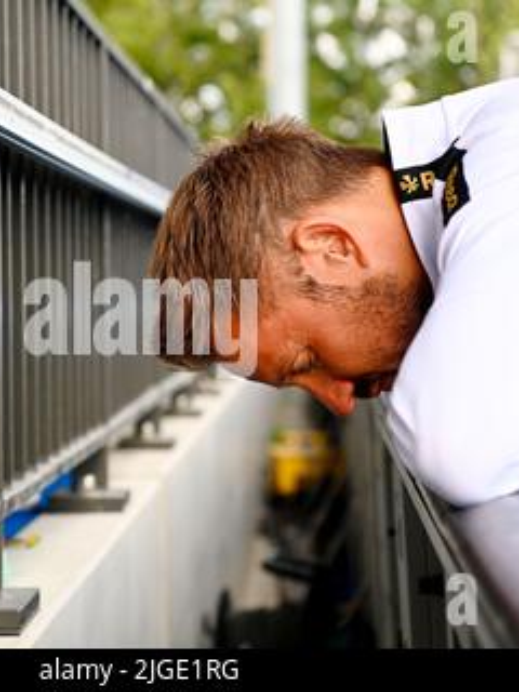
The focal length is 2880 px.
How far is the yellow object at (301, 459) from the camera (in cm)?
799.4
